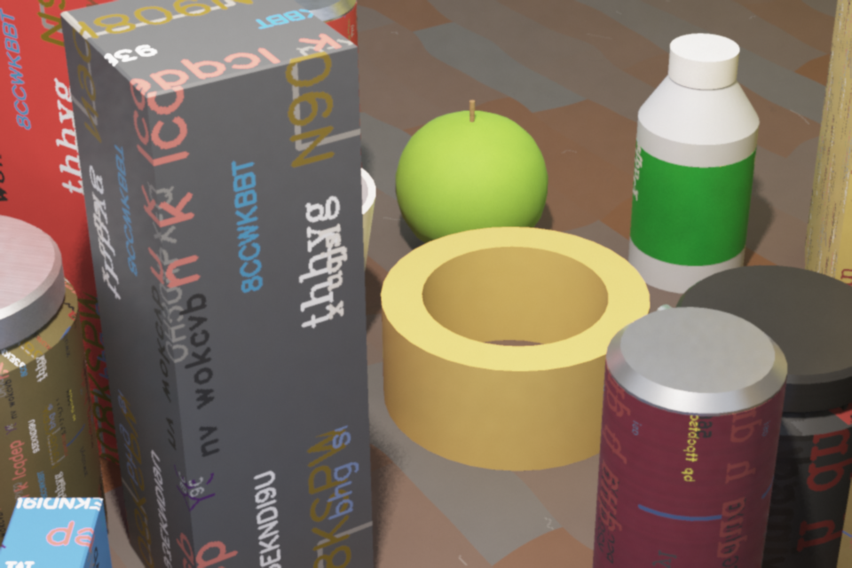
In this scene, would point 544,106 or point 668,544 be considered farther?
point 544,106

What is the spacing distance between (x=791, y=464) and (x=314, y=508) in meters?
0.16

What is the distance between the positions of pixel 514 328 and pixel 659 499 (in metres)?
0.25

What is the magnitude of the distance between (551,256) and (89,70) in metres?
0.27

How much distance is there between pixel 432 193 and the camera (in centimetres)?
75.1

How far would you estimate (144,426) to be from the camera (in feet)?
1.80

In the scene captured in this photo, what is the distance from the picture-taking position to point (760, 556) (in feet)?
1.68

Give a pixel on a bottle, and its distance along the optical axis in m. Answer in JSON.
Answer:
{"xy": [693, 168], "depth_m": 0.726}

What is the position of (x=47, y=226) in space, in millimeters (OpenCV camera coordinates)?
(-140, -21, 610)

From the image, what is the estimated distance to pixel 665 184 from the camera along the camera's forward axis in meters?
0.74

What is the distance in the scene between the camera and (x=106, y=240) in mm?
528

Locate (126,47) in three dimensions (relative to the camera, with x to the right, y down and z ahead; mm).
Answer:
(-87, -69, 479)

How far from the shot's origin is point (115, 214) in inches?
20.06

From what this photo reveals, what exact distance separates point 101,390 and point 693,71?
28.6 centimetres

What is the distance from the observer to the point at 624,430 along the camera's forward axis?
48.2 cm

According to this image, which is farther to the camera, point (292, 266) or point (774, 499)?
point (774, 499)

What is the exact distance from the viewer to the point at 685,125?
0.72 m
